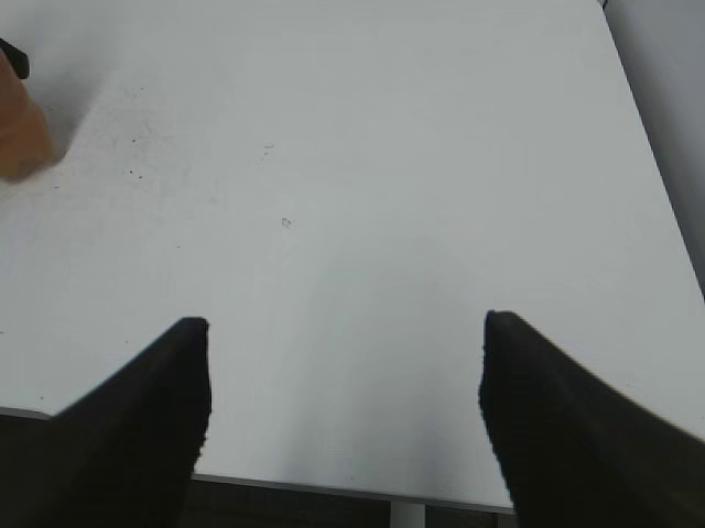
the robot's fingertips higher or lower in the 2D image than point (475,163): lower
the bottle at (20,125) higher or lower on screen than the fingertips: higher
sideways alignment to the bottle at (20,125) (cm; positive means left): 22.1
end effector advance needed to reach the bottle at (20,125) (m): 0.281
